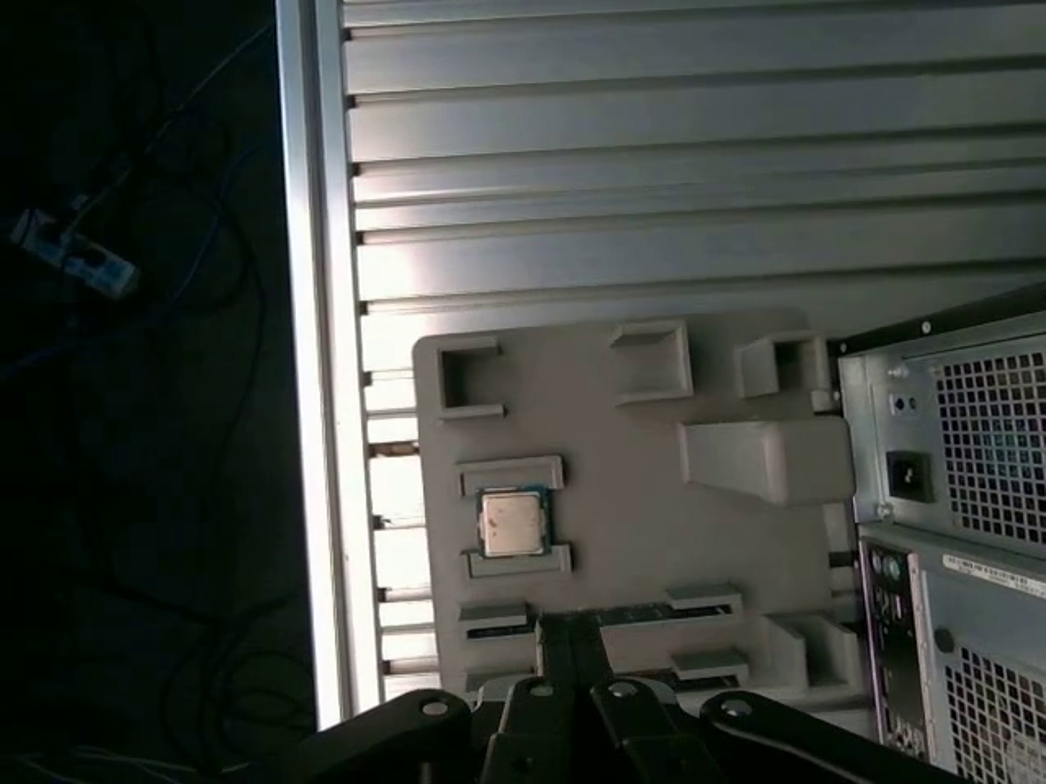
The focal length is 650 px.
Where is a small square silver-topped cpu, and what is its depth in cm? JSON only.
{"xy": [514, 513], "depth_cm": 33.8}
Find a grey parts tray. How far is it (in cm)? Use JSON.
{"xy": [703, 562], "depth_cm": 35.3}
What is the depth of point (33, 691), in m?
1.161
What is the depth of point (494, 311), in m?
0.363
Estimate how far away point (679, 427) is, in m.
0.354
